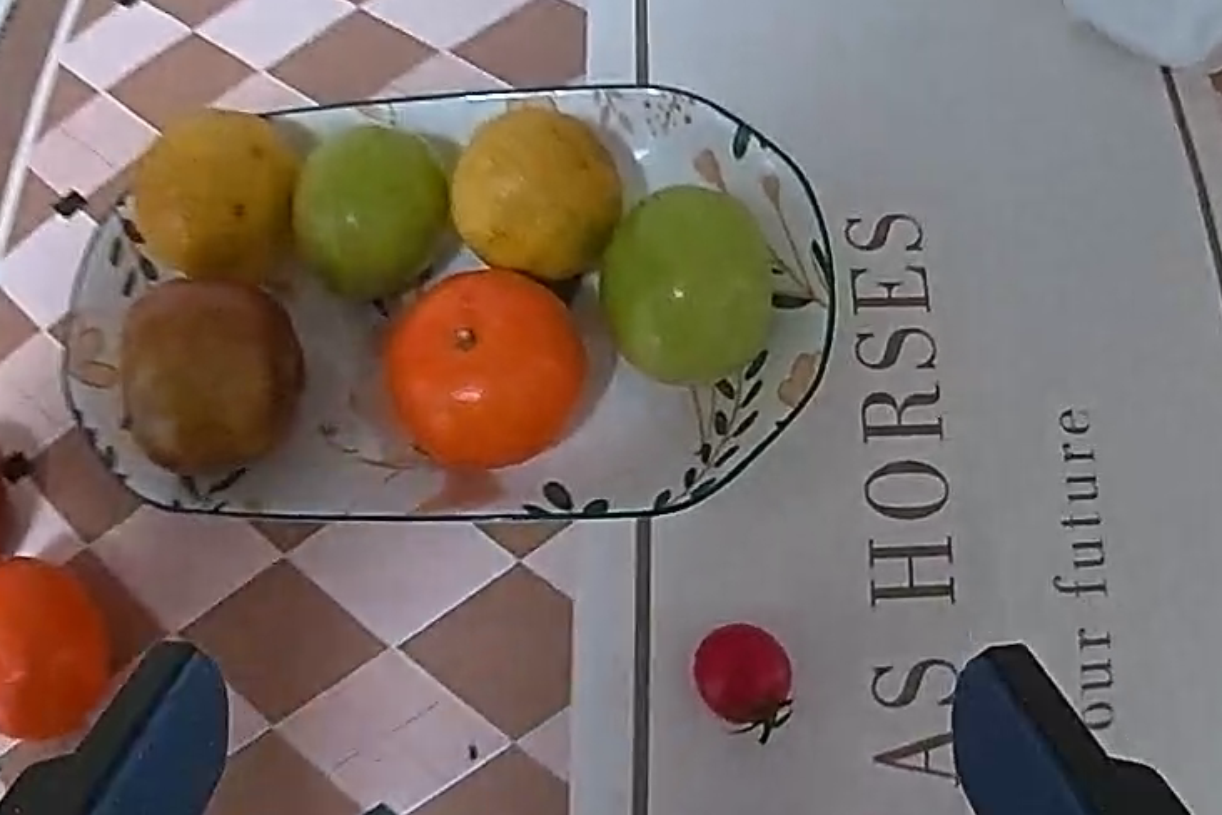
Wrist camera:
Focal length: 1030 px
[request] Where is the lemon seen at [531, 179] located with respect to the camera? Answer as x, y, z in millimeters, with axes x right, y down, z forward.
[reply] [-17, -62, 322]
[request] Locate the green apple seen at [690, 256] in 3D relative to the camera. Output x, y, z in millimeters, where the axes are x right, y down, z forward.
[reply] [31, -36, 303]
